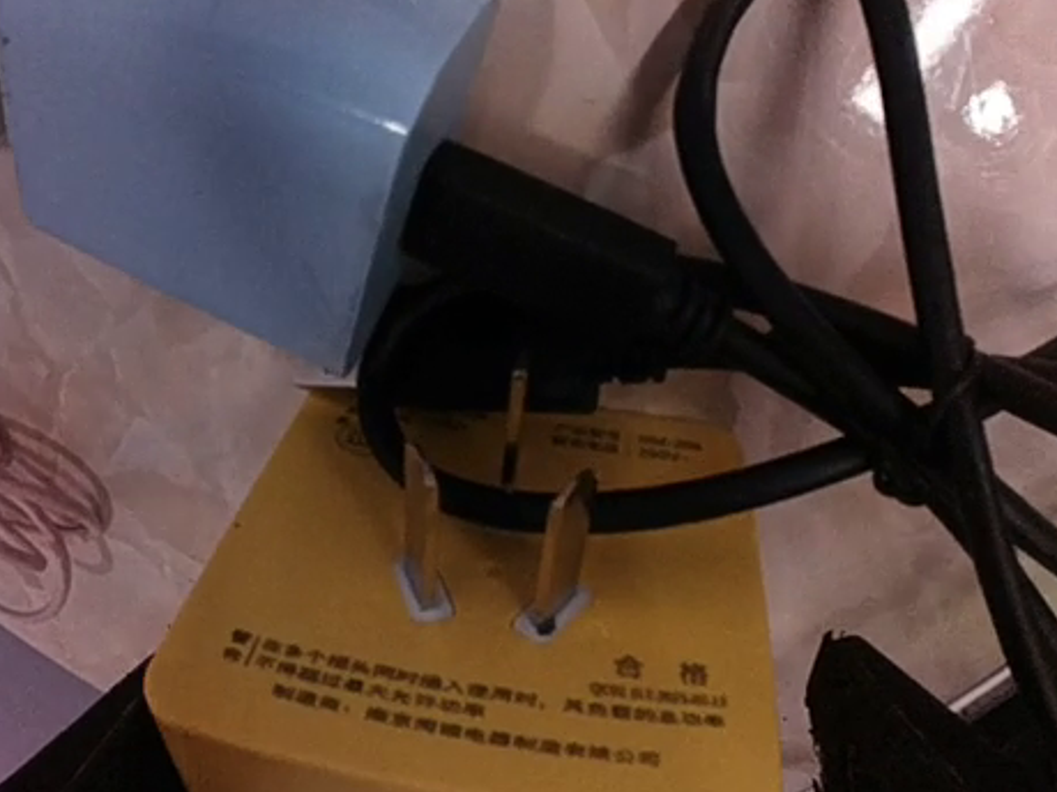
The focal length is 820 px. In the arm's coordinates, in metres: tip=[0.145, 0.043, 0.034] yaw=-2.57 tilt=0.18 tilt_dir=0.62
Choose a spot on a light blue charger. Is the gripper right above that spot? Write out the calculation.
Light blue charger: pixel (240, 72)
Going straight down, the gripper lands at: (540, 529)
Gap right in the image ≈ -0.020 m
Gap up in the image ≈ 0.077 m
Image right, in the arm's axes = (cos(yaw), sin(yaw)) = (cos(-2.57), sin(-2.57)) = (-0.841, -0.541)
Image up, in the arm's axes = (-sin(yaw), cos(yaw)) = (0.541, -0.841)
Move = gap right × image right + gap up × image up = -0.020 × (-0.841, -0.541) + 0.077 × (0.541, -0.841) = (0.058, -0.054) m
Target = tip + move = (0.145, 0.043) + (0.058, -0.054) = (0.203, -0.011) m
Length of the move = √(0.058² + (-0.054)²) = 0.079 m
Lined up (within 0.02 m)? 0.079 ≥ 0.02, so no
